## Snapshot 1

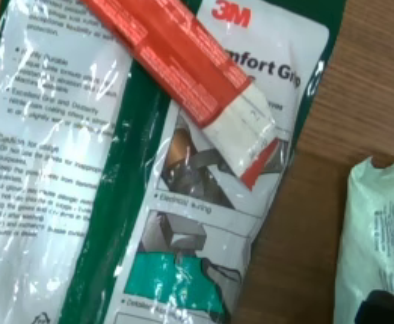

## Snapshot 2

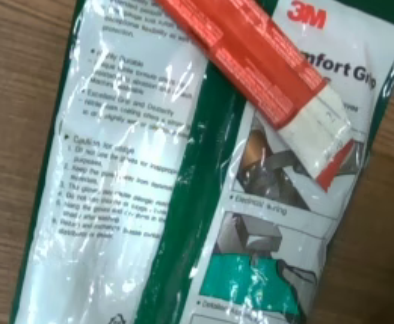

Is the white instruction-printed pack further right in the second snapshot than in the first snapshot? yes
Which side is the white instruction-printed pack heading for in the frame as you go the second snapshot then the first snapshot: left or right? left
